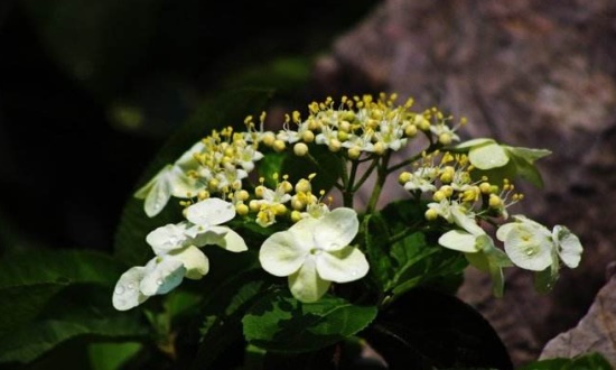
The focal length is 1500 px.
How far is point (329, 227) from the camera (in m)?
0.348
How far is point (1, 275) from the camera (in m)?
0.413
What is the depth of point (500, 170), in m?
0.392
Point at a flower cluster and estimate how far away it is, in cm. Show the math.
Location: (338, 229)
Opposite edges: (147, 212), (533, 178)
Apparent size = sqrt((533 - 147)^2 + (212 - 178)^2) = 387 px
Real size: about 9.6 cm
Depth = focal length * real size / apparent size = 1500 * 9.6 / 387 = 37.2 cm
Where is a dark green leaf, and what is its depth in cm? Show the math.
Location: (304, 323)
Opposite edges: (244, 327), (374, 316)
Apparent size = sqrt((374 - 244)^2 + (327 - 316)^2) = 130 px
Real size: about 3.1 cm
Depth = focal length * real size / apparent size = 1500 * 3.1 / 130 = 35.8 cm
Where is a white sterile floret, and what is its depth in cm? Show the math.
Location: (316, 253)
Opposite edges: (264, 269), (356, 233)
Apparent size = sqrt((356 - 264)^2 + (269 - 233)^2) = 99 px
Real size: about 2.3 cm
Depth = focal length * real size / apparent size = 1500 * 2.3 / 99 = 34.8 cm
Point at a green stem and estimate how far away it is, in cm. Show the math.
Location: (379, 182)
Opposite edges: (370, 212), (388, 150)
Apparent size = sqrt((388 - 370)^2 + (212 - 150)^2) = 65 px
Real size: about 1.6 cm
Depth = focal length * real size / apparent size = 1500 * 1.6 / 65 = 36.9 cm
